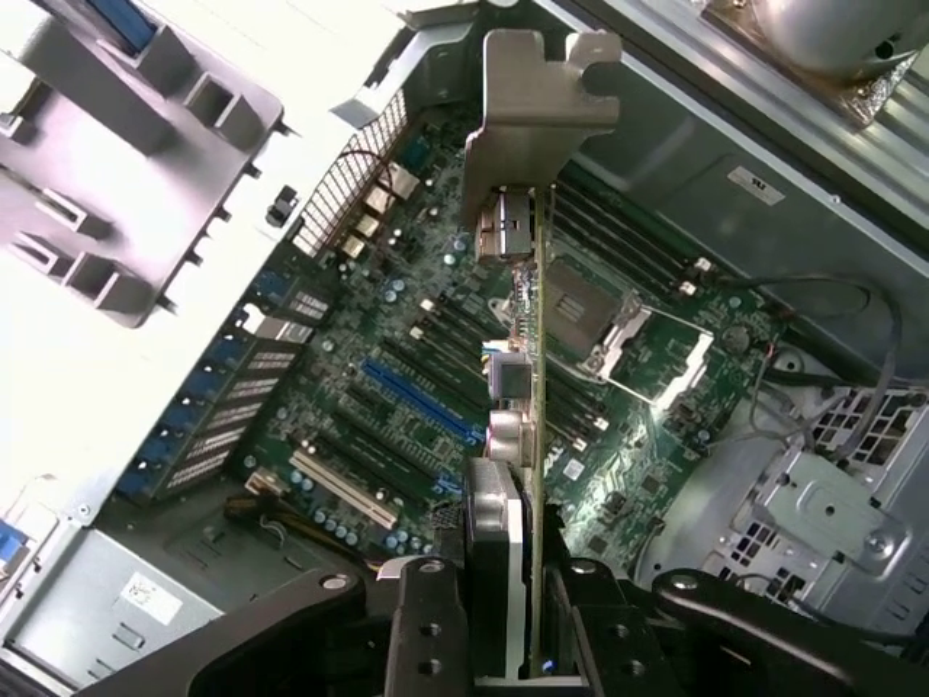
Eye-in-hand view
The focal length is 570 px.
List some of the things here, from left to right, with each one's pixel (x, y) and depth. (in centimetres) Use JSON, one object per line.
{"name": "gray plastic bracket", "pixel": [41, 254], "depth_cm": 40.4}
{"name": "gray plastic bracket", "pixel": [60, 208], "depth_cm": 39.8}
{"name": "gray plastic bracket", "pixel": [106, 286], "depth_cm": 38.5}
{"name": "gray plastic bracket", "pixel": [166, 64], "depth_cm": 40.7}
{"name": "gray plastic bracket", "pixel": [214, 105], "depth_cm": 40.3}
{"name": "green motherboard", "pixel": [378, 421], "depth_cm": 41.2}
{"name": "black cable", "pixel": [783, 378], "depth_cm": 43.6}
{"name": "black cable", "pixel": [865, 633], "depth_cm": 34.2}

